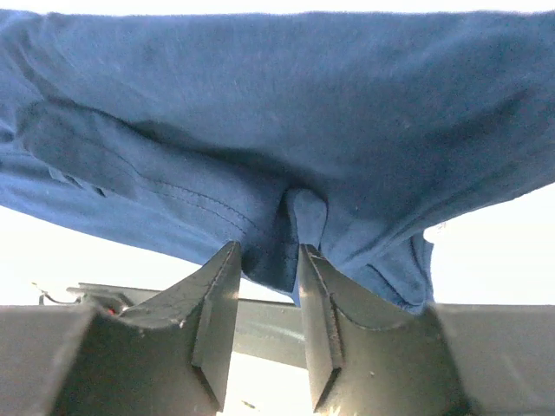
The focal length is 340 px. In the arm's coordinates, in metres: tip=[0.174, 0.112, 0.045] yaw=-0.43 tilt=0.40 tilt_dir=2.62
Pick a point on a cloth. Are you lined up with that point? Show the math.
Cloth: at (178, 136)
Going straight down, the gripper lands at: (292, 209)
Offset right in the image ≈ -0.066 m
Offset up in the image ≈ 0.017 m
Image right, in the arm's axes = (cos(yaw), sin(yaw)) = (cos(-0.43), sin(-0.43)) = (0.909, -0.417)
Image up, in the arm's axes = (-sin(yaw), cos(yaw)) = (0.417, 0.909)
Move = offset right · image right + offset up · image up = -0.066 · (0.909, -0.417) + 0.017 · (0.417, 0.909) = (-0.053, 0.043) m
Target = tip + move = (0.174, 0.112) + (-0.053, 0.043) = (0.121, 0.155) m
Length of the move = √((-0.053)² + 0.043²) = 0.068 m
Lined up (within 0.02 m)? 0.068 ≥ 0.02, so no
